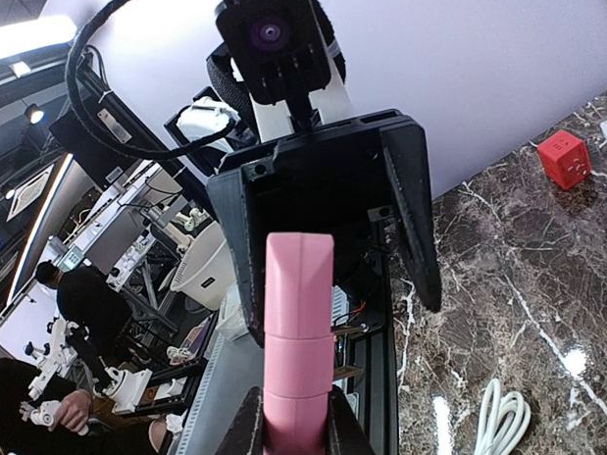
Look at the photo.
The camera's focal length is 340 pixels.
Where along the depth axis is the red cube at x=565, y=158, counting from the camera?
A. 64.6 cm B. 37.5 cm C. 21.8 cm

B.

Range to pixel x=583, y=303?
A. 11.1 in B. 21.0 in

A.

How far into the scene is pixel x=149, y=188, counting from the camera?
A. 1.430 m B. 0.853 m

B.

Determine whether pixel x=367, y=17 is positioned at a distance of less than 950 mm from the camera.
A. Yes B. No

A.

